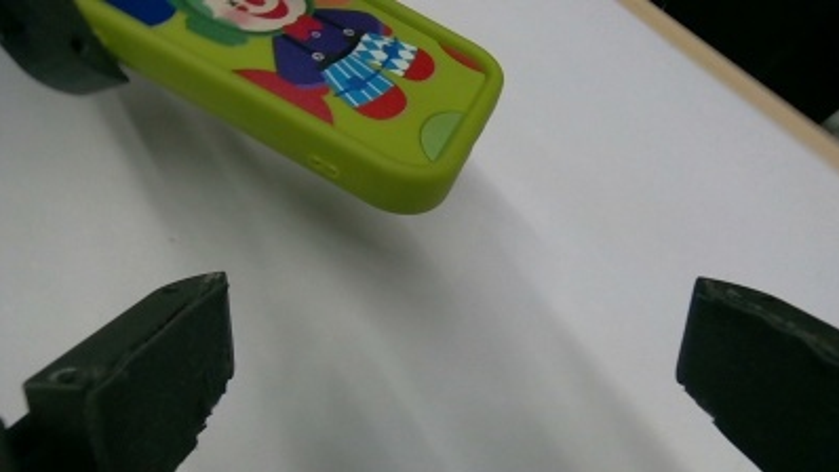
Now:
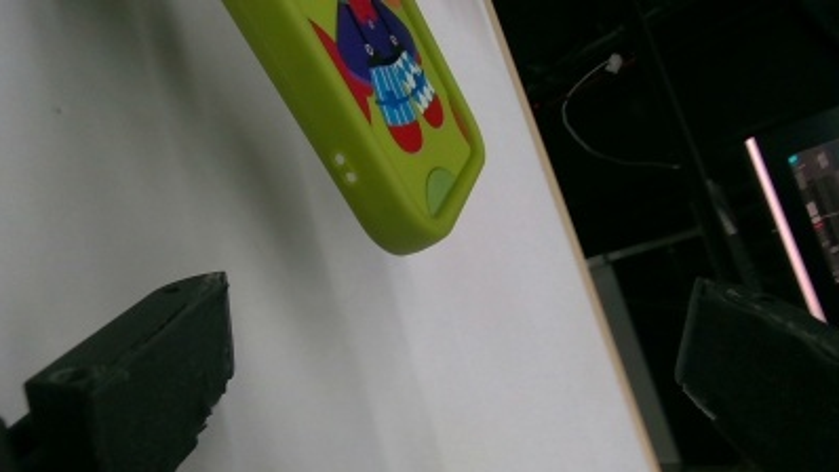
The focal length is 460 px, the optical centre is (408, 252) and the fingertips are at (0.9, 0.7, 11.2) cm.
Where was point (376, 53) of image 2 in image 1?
[327, 55]
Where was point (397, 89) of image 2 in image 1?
[361, 71]
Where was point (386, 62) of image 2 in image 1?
[342, 55]
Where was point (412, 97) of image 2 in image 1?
[384, 69]
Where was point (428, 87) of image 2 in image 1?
[406, 48]
